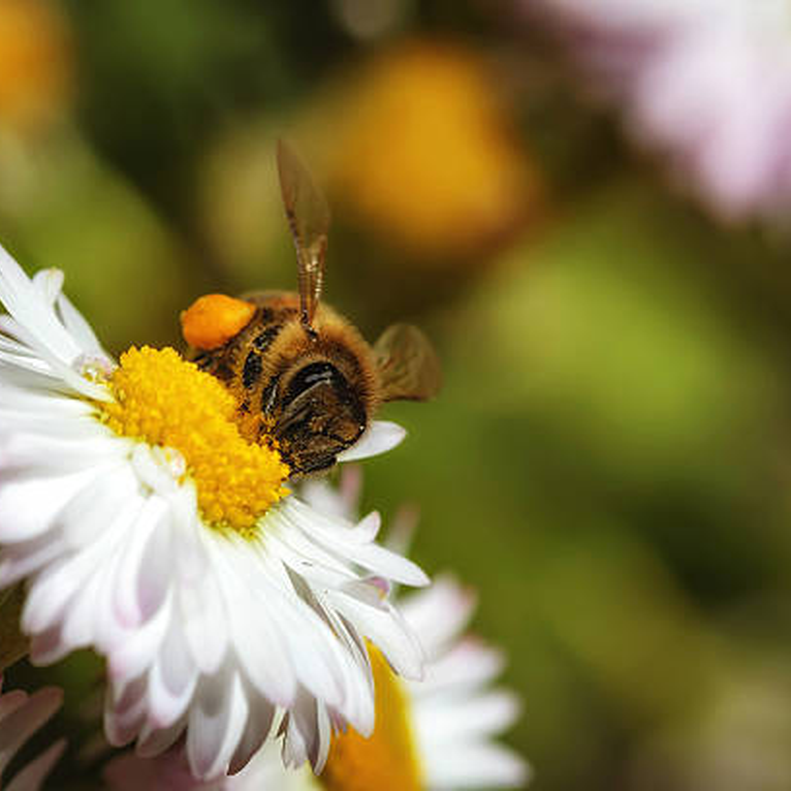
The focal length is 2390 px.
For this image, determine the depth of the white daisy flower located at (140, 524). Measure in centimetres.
Looks like 7.1 centimetres.
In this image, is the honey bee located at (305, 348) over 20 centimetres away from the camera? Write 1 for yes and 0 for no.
0
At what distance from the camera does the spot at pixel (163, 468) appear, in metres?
The spot at pixel (163, 468) sits about 0.074 metres away.
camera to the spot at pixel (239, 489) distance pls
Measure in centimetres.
Looks like 7.6 centimetres.
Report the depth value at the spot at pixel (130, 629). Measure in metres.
Its depth is about 0.067 metres.
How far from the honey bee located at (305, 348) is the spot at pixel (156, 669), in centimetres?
roughly 2.2 centimetres
